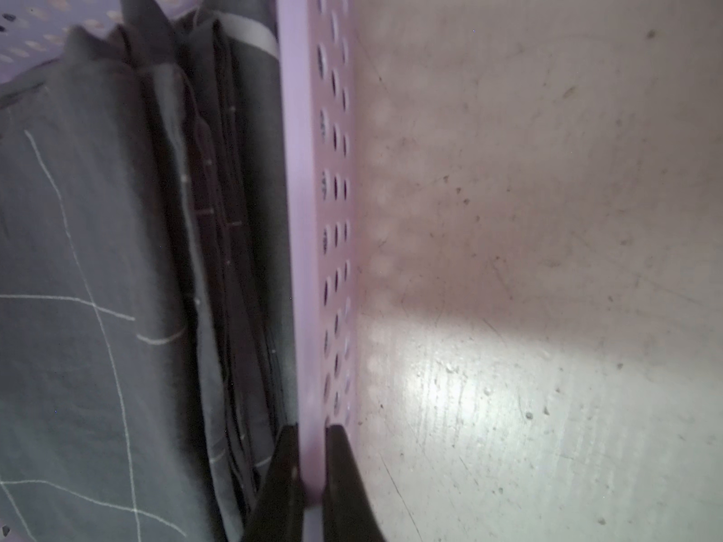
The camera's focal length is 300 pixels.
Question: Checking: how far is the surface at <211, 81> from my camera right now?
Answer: About 3.6 inches

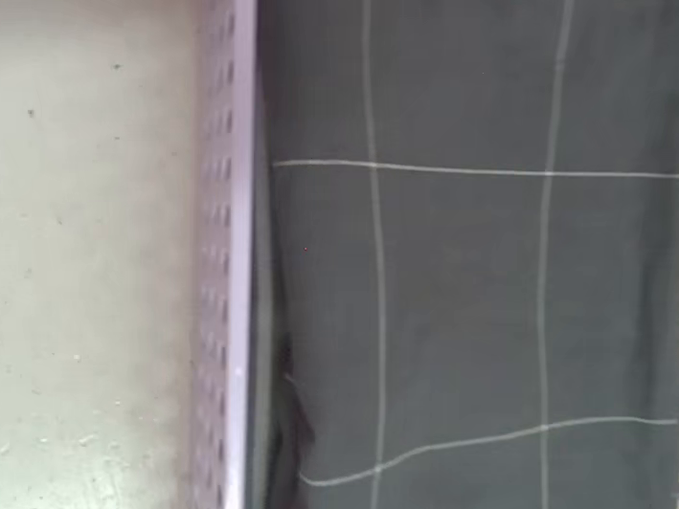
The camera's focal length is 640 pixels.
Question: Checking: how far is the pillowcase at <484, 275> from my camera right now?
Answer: About 10.2 inches

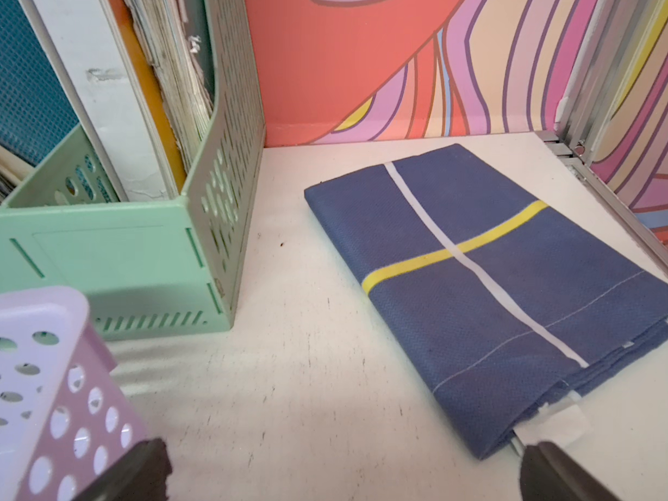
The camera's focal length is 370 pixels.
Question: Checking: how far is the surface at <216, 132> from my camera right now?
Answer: About 9.2 inches

